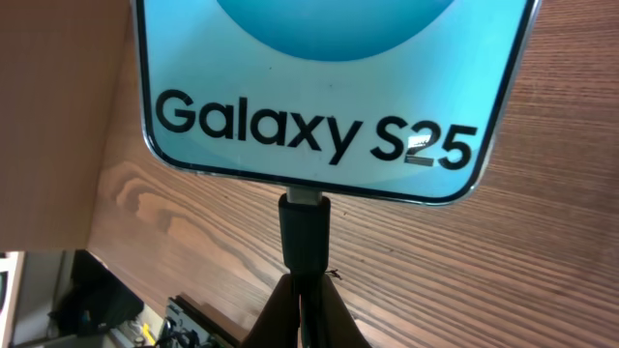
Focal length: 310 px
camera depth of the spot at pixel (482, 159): 0.061m
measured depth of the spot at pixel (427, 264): 0.294m
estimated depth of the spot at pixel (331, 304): 0.071m
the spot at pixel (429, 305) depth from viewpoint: 0.290m
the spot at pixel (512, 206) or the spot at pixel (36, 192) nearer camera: the spot at pixel (512, 206)
